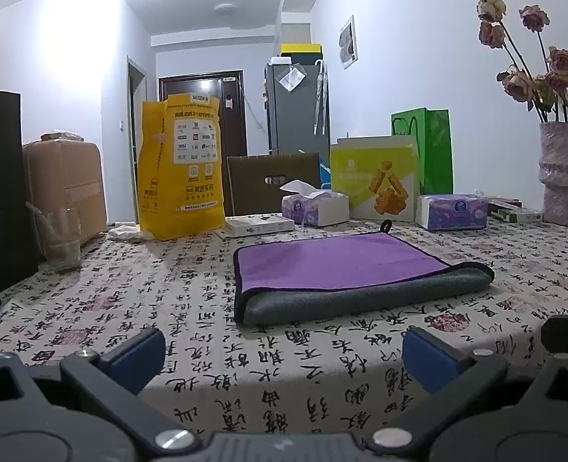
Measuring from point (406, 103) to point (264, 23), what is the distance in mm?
3496

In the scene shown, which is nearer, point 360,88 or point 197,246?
point 197,246

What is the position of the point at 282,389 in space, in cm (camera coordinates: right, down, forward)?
(-0.1, 11.9, 26.2)

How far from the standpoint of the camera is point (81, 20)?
2.577 m

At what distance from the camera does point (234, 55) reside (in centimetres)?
484.6

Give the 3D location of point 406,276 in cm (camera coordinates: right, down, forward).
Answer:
(15.7, 5.7, 45.6)

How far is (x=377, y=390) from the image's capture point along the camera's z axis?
0.270 m

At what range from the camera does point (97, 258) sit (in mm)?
655

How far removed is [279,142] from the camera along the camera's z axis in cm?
349.6

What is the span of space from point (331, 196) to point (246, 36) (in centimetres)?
461.3

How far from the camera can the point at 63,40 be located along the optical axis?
8.409ft

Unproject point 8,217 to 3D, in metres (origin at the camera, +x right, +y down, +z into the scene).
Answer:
(-0.455, -0.025, 0.492)

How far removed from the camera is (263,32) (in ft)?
15.144

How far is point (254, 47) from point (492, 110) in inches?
177.24

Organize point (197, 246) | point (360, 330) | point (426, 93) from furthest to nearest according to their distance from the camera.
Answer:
point (426, 93) > point (197, 246) > point (360, 330)

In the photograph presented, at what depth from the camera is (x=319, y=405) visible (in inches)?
10.46

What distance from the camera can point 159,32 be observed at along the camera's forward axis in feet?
14.097

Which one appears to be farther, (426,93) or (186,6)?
(186,6)

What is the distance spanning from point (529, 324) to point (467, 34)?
4.149 ft

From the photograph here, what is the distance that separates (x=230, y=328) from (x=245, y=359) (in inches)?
2.57

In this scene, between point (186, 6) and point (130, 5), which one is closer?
point (130, 5)

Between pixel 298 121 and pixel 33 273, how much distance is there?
10.412ft

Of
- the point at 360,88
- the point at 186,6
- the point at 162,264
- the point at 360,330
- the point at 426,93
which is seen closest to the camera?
the point at 360,330
